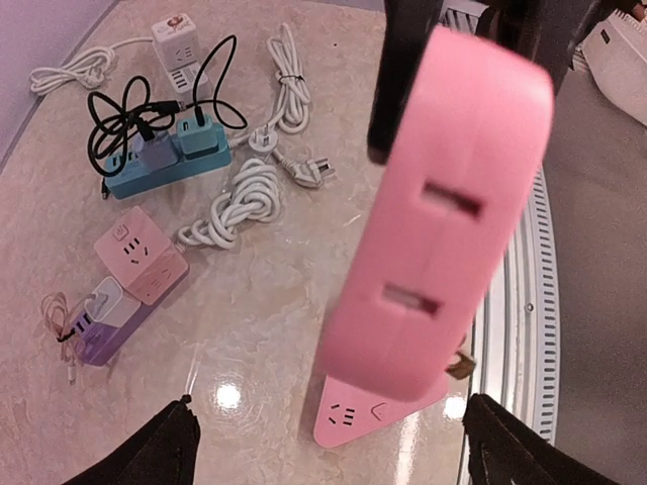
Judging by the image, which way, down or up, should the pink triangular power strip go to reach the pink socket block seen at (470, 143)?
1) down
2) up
2
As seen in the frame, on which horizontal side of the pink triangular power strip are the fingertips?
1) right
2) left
2
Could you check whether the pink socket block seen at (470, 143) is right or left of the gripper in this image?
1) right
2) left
1
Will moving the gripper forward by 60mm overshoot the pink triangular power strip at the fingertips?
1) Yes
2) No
2
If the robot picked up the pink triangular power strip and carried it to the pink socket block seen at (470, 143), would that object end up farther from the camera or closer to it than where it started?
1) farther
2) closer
2
